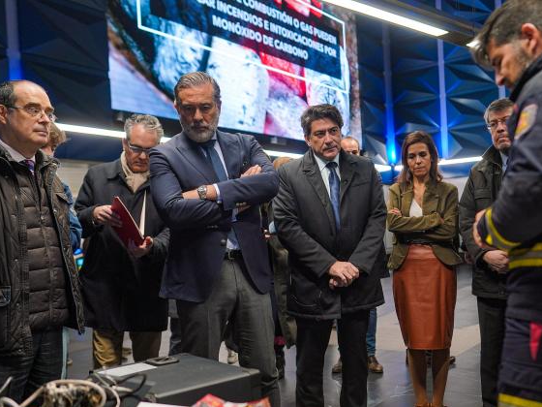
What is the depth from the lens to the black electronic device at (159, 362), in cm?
158.6
